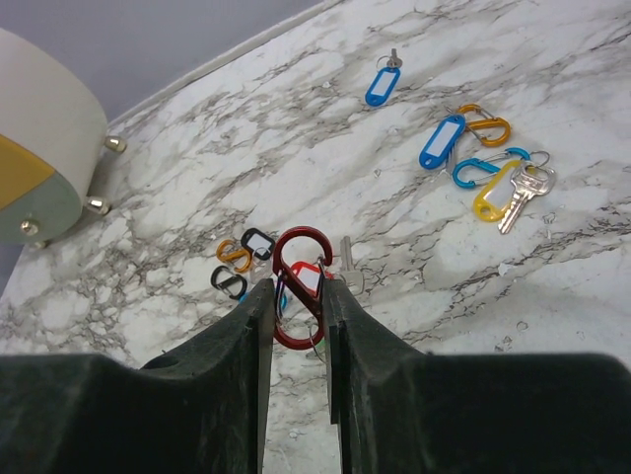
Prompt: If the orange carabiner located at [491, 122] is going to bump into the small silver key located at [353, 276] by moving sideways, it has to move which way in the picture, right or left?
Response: left

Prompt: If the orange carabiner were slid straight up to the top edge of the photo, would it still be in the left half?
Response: no

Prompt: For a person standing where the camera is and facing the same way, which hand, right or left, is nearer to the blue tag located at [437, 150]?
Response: right

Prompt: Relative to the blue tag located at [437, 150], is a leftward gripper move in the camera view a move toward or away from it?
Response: away from

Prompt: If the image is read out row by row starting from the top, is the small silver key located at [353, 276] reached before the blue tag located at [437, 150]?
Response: no

